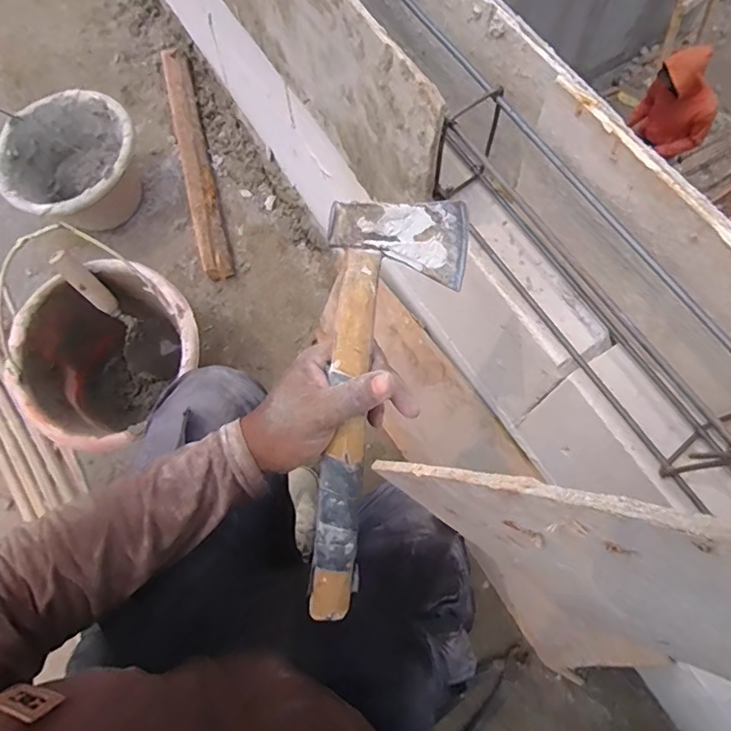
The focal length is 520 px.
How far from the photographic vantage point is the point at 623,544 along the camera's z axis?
0.23m

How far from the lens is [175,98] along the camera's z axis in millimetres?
1141

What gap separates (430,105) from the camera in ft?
1.38

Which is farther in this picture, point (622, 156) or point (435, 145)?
point (435, 145)

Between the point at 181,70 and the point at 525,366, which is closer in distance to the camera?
the point at 525,366

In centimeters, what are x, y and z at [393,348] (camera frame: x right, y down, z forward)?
(4.3, -2.6, 80.4)

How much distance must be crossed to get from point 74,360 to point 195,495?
25.45 inches

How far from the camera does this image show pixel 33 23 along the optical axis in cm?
130.2

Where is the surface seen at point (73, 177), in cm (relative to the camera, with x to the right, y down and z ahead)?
(-59.7, -38.4, 105.7)

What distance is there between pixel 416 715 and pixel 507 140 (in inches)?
23.35

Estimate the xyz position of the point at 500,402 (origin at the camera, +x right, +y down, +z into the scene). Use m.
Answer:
(0.177, 0.048, 0.677)

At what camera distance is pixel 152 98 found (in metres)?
1.18

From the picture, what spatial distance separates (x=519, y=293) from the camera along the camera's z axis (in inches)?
20.46

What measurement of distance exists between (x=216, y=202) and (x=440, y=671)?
0.92 metres

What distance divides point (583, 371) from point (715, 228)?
0.17 meters

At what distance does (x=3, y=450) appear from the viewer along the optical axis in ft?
7.56

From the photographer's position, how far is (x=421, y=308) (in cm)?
73.9

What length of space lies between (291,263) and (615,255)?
2.293ft

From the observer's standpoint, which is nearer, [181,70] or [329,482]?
[329,482]

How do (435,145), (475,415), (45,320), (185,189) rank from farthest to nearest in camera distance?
(185,189), (45,320), (475,415), (435,145)

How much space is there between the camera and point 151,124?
1.17 meters

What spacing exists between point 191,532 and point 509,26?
1.617 ft

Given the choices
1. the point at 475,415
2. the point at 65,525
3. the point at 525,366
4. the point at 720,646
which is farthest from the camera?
the point at 475,415
